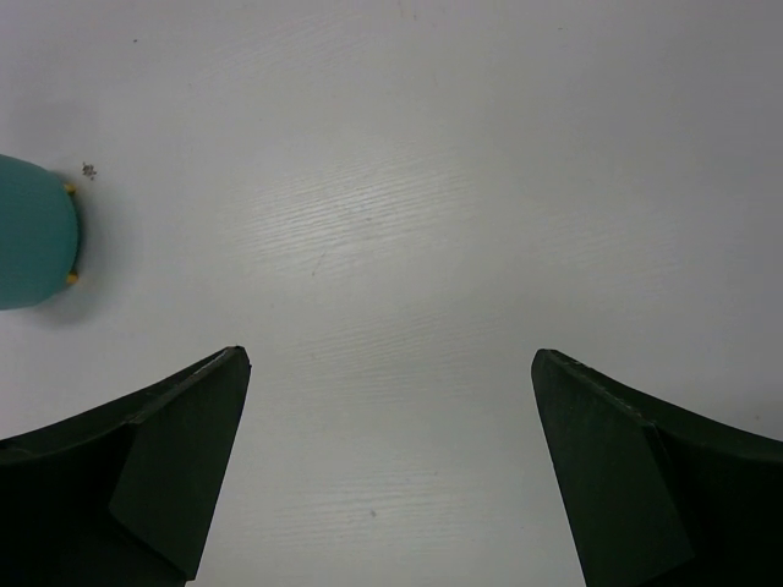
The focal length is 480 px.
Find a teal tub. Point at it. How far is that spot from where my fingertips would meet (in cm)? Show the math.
Where the fingertips would meet: at (387, 359), depth: about 14.9 cm
Teal tub: at (39, 225), depth: about 41.9 cm
Ahead = object depth - fingertip depth = 41.9 - 14.9 = 27.0 cm
Right of the fingertips: about -30.6 cm
Down from the fingertips: about -7.9 cm
Distance = sqrt(ahead^2 + right^2 + down^2) = sqrt(27.0^2 + (-30.6)^2 + (-7.9)^2) = 41.6 cm
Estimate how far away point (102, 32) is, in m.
0.466
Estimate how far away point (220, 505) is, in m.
0.422
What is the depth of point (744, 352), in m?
0.294
